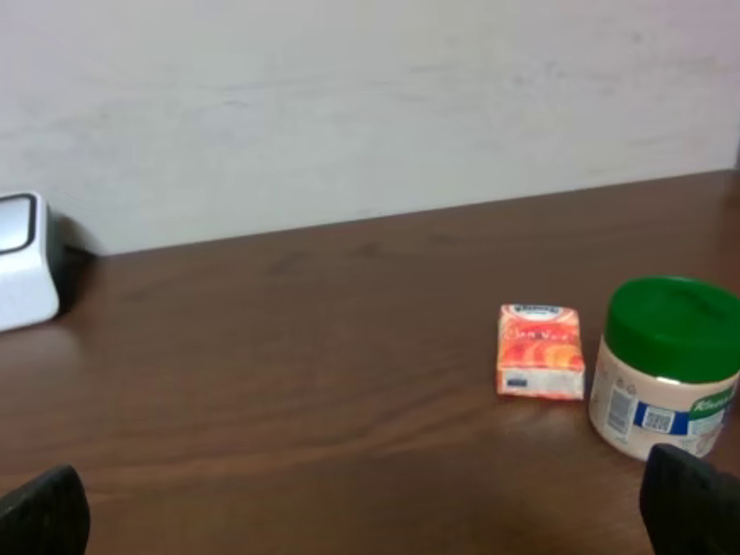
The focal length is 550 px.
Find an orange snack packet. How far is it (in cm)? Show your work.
Location: (538, 358)
Edges: (498, 352), (581, 352)
Size in pixels = 581 - 498 = 83 px
True size ≈ 5.1 cm
Distance = focal length × true size / size in pixels = 550 × 5.1 / 83 = 33.8 cm
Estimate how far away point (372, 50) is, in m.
0.530
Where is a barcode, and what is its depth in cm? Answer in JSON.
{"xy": [622, 401], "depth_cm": 29.2}
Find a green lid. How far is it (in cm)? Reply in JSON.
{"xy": [679, 325], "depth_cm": 26.9}
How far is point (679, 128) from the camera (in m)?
0.613
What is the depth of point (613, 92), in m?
0.582
